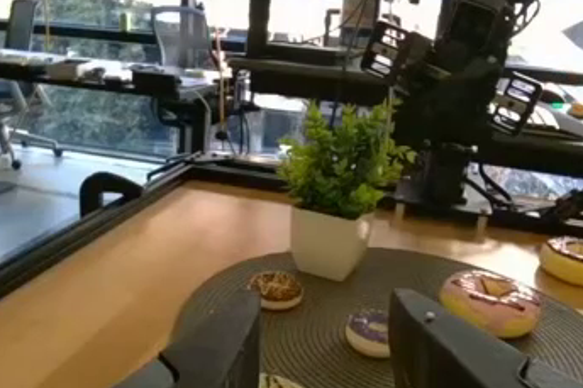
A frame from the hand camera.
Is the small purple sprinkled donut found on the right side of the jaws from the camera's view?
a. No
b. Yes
b

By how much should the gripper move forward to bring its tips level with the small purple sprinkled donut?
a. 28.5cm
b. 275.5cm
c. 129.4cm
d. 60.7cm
a

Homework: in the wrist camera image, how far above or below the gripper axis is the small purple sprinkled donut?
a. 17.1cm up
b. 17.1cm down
b

